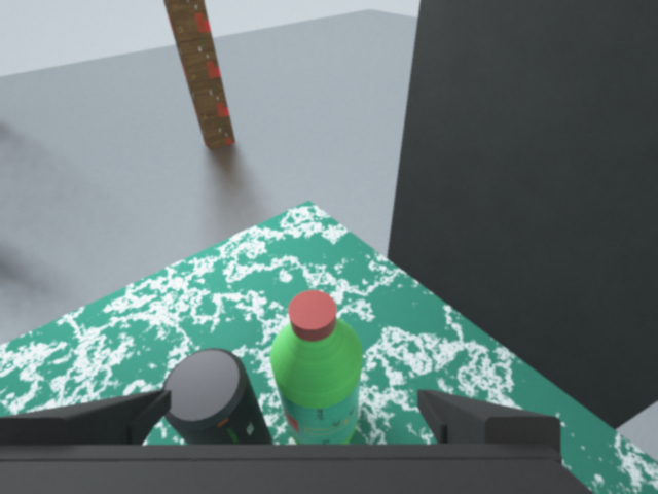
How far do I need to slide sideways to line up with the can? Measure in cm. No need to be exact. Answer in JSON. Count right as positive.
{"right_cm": -5}
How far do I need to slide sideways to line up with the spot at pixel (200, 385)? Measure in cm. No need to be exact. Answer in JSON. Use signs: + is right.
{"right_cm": -6}
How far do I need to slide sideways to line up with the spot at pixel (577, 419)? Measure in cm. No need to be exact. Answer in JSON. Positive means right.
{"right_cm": 25}
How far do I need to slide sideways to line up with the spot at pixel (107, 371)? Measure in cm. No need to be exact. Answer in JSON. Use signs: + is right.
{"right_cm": -22}
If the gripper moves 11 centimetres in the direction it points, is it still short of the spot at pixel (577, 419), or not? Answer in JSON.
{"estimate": true}
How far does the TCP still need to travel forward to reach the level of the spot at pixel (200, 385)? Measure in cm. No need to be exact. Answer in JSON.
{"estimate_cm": 8}
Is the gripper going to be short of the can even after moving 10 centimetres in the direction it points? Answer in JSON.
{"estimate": false}
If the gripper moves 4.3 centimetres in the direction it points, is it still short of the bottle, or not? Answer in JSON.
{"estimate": true}
